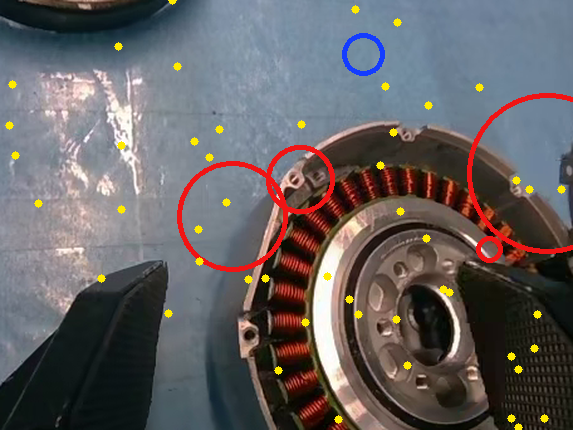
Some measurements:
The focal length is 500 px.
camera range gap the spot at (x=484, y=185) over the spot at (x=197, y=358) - 2.5cm
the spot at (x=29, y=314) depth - 11.2cm
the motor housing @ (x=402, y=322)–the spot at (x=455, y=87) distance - 11.1cm
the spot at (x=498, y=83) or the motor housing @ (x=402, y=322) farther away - the spot at (x=498, y=83)
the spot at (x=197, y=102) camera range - 14.7cm
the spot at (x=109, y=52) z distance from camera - 14.0cm
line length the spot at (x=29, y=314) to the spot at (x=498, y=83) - 19.2cm
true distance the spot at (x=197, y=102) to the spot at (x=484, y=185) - 8.8cm
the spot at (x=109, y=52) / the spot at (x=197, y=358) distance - 8.9cm
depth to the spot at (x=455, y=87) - 19.8cm
